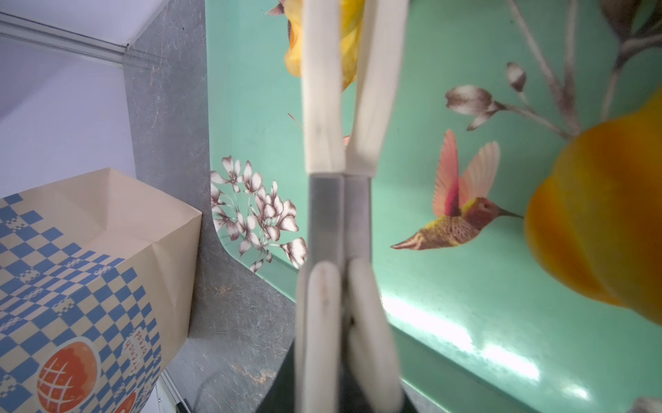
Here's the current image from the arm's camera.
Query: Compute the norm of the vector from the surface at (434, 182) to the surface at (282, 69).
Result: 14.1 cm
Query: Quick one: depth of the surface at (547, 374)?
Result: 10.2 cm
Query: How far off is the surface at (151, 88) from the surface at (549, 167)?
Result: 54.3 cm
Query: Which is nearer in depth, the surface at (434, 182) or the surface at (282, 69)?
Result: The surface at (434, 182)
Query: Work out how far the surface at (547, 374) is from the surface at (514, 135).
Result: 10.0 cm
